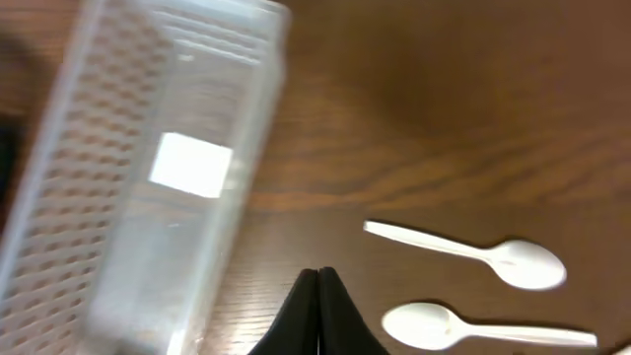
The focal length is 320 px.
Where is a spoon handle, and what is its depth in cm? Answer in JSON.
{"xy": [401, 235], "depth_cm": 27.4}
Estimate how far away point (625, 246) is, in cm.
26.4
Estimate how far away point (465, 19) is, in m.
0.281
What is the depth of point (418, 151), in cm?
27.7
